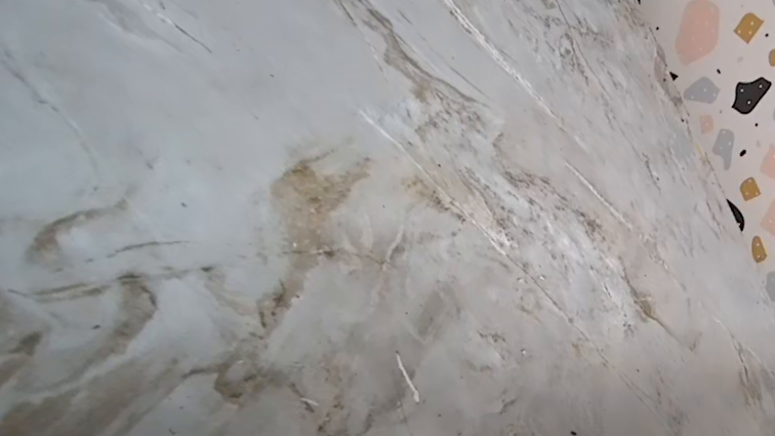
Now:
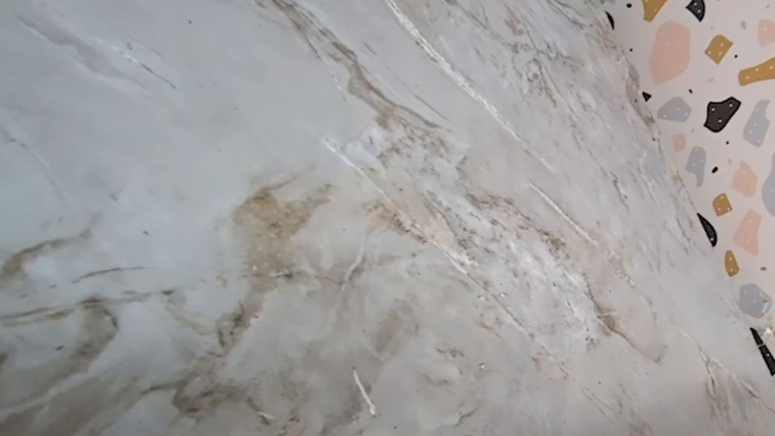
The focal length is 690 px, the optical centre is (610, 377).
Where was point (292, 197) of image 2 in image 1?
[331, 170]
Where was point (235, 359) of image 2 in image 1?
[277, 341]
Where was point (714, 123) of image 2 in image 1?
[742, 104]
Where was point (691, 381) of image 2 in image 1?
[725, 369]
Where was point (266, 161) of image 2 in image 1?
[304, 132]
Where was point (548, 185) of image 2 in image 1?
[583, 164]
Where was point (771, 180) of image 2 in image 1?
out of view
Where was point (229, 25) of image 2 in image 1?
out of view
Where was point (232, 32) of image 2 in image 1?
out of view
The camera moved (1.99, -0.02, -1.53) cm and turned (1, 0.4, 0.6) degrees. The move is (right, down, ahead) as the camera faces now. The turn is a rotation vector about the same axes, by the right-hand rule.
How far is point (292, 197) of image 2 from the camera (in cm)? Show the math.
In image 1: (331, 170)
Lens distortion: small, but non-square pixels can throw off triangulation
Estimated depth ≈ 28.5 cm
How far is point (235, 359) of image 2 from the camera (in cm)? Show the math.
In image 1: (277, 341)
Lens distortion: small
Without the rotation = (277, 341) rotated by (-1, -0.4, -0.6) degrees = (271, 356)
Parallax in x = 271 - 235 = 36 px
Pixels from centre = 271 - 610 = -339 px
Depth = (focal length · move right - pixels from centre · move ahead) / parallax = (690 · 1.99 - (-339) · (-1.53)) / 36 = (1373.1 - 518.67) / 36 = 854.43 / 36 = 23.7 cm
